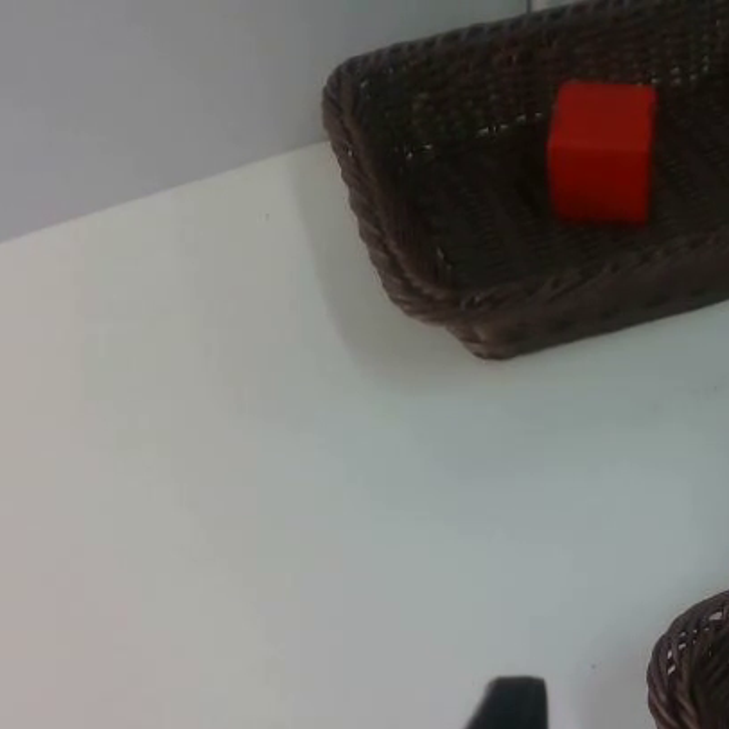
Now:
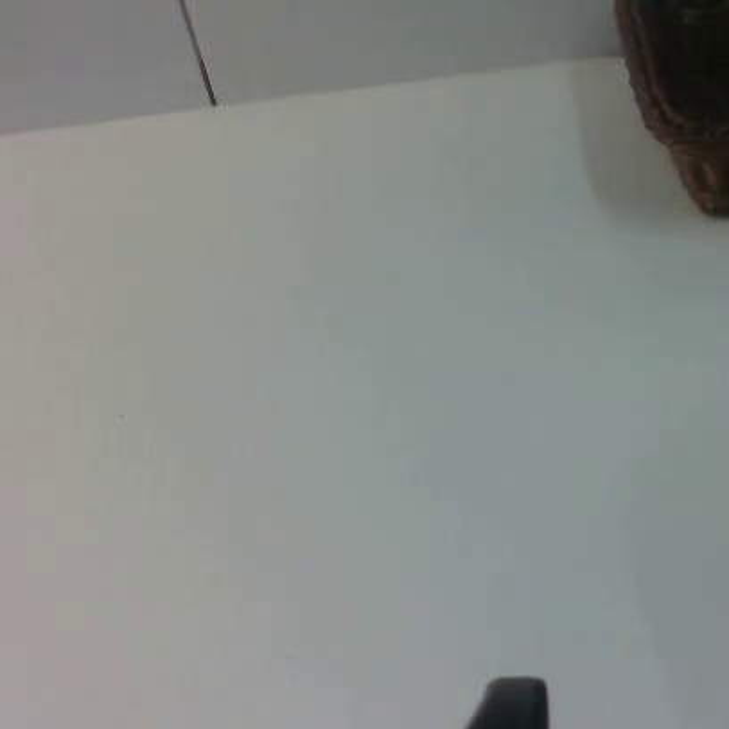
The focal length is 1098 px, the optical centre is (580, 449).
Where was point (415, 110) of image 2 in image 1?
[106, 255]
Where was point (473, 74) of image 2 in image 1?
[170, 190]
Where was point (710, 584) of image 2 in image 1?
out of view
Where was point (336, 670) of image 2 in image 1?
out of view
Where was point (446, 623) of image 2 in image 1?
out of view
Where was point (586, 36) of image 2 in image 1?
[299, 125]
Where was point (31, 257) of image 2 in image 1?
out of view
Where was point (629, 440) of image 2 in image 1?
[440, 704]
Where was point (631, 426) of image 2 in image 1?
[439, 682]
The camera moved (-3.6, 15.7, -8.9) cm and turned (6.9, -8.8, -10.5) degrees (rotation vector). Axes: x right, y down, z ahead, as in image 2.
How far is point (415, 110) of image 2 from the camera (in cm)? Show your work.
Match in image 1: (106, 255)
Lens distortion: small
With the camera's turn undone = (106, 255) rotated by (-6.9, 8.8, 10.5) degrees = (329, 332)
Disparity in y = 332 - 110 = 222 px
Pixels from centre = 332 - 449 = -117 px
Depth = (focal length × move down - pixels from centre × move ahead) / disparity = (1098 × 15.7 - (-117) × (-8.9)) / 222 = (17238.6 - 1041.3) / 222 = 16197.3 / 222 = 73.0 cm
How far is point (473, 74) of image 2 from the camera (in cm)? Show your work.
Match in image 1: (170, 190)
Lens distortion: small
With the camera's turn undone = (170, 190) rotated by (-6.9, 8.8, 10.5) degrees = (398, 283)
Disparity in y = 283 - 74 = 209 px
Pixels from centre = 283 - 449 = -166 px
Depth = (focal length × move down - pixels from centre × move ahead) / disparity = (1098 × 15.7 - (-166) × (-8.9)) / 209 = (17238.6 - 1477.4) / 209 = 15761.2 / 209 = 75.4 cm
